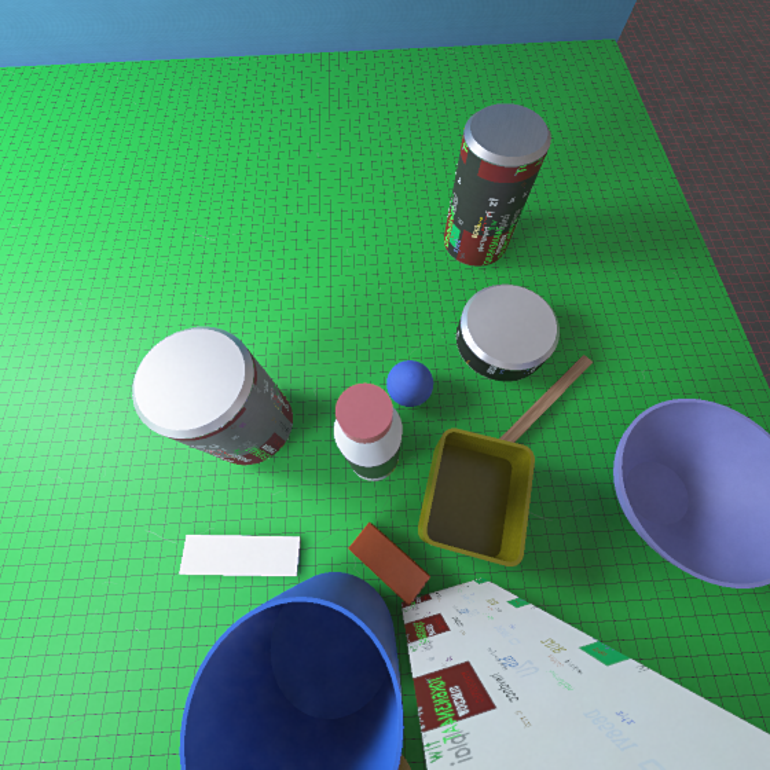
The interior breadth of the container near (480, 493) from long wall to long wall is 6 centimetres.
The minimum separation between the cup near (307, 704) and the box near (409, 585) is 1 centimetre.
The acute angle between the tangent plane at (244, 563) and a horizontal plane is 0°.
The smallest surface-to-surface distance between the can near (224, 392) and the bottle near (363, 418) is 5 centimetres.
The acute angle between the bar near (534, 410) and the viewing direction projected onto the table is 49°.
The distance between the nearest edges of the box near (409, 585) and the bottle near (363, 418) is 3 centimetres.
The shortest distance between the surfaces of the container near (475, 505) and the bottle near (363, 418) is 3 centimetres.
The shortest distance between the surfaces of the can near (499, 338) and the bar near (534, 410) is 2 centimetres.
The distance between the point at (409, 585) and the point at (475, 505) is 8 centimetres.
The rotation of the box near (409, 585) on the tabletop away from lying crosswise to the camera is 40°.
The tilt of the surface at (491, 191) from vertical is 0°.
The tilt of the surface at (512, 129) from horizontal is 0°.
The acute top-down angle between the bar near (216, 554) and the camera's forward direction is 88°.
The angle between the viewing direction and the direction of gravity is 21°.
